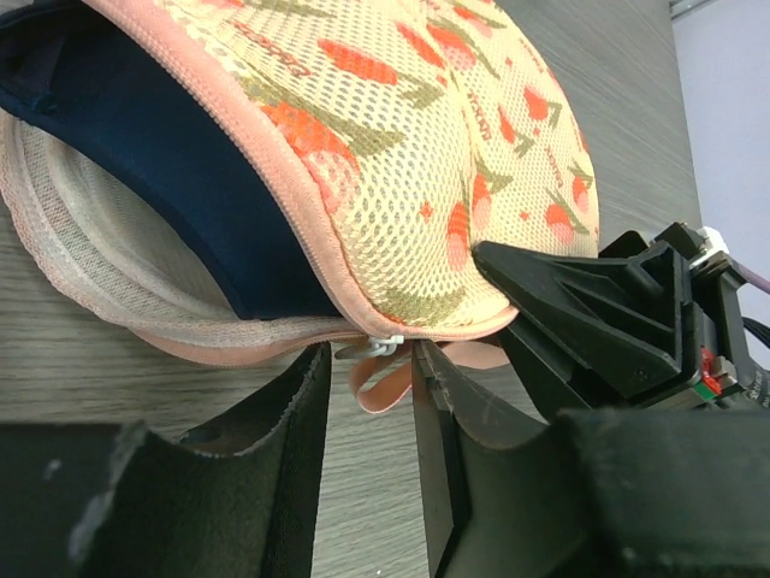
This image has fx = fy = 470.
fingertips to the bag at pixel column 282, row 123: 8 cm
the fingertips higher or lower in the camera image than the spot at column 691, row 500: higher
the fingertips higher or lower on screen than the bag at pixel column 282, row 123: lower
